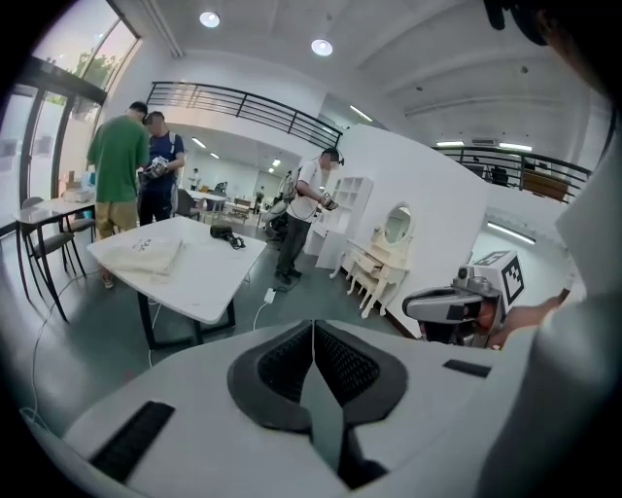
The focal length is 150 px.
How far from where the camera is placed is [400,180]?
2.077 metres

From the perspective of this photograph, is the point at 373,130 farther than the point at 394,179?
Yes

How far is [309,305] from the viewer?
1678 mm

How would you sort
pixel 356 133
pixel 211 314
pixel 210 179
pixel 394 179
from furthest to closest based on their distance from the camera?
pixel 210 179 > pixel 356 133 > pixel 394 179 > pixel 211 314

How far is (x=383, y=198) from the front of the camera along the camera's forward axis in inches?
92.86

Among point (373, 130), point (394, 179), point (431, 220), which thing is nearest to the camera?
point (431, 220)

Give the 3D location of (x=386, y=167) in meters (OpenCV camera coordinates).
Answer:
(1.396, -1.501, 2.382)

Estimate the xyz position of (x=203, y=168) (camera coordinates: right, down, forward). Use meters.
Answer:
(-4.345, -3.172, 4.679)

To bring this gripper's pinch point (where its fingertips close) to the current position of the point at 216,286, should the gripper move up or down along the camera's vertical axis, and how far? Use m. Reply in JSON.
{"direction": "down", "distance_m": 0.079}

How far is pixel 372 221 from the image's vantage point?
2502 mm

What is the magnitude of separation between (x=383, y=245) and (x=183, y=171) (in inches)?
289.89

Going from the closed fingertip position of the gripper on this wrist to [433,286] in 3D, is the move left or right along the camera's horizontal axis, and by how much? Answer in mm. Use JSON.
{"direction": "right", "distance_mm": 1442}

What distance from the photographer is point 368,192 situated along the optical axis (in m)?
2.664

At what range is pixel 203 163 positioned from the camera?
4612 millimetres

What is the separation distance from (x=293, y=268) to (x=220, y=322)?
130.7 cm

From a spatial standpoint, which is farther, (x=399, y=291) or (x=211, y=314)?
(x=399, y=291)

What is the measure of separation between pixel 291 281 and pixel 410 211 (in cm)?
200.4

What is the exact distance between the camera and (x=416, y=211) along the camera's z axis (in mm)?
1790

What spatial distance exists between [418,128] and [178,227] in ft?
24.815

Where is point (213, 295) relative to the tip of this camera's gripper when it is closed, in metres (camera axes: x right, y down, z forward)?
(-0.316, 0.096, 0.287)

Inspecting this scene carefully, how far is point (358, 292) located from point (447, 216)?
1.726 meters

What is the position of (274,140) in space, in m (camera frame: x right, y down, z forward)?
(-1.069, -3.073, 3.589)

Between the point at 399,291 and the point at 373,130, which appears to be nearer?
the point at 399,291

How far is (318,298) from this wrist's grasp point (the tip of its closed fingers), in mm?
1882

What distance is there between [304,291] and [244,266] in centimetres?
142.5

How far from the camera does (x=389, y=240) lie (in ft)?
6.974

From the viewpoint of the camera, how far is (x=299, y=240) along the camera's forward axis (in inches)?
72.81
